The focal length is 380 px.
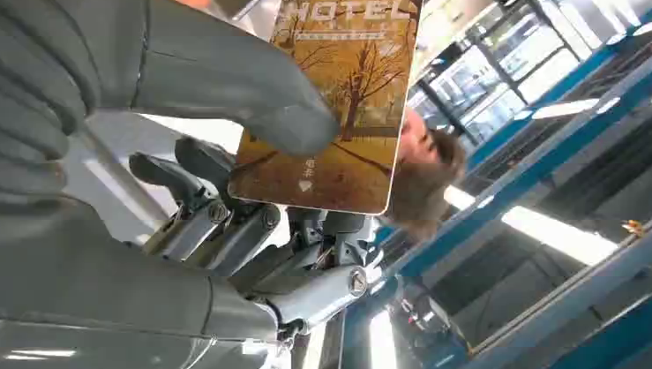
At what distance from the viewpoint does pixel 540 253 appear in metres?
2.954

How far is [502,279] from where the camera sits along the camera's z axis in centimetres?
303.4

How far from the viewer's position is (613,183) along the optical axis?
299.4 cm

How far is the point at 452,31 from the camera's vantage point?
282.6 cm

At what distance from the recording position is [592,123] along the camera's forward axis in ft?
11.213

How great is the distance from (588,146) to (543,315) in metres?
2.179

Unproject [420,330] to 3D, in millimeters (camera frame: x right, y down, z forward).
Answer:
(540, 836, 2152)

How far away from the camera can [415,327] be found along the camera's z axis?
7.144 feet

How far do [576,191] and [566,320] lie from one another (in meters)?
1.558

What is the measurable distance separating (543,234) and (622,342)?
3.334ft

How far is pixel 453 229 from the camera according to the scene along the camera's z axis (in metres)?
3.573

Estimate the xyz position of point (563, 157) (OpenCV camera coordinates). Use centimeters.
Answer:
(220.8, -25.1, 350.6)

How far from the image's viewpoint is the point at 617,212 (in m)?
2.812

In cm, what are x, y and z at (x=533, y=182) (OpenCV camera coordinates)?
(194.8, -2.1, 354.6)

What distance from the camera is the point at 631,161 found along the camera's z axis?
3020mm
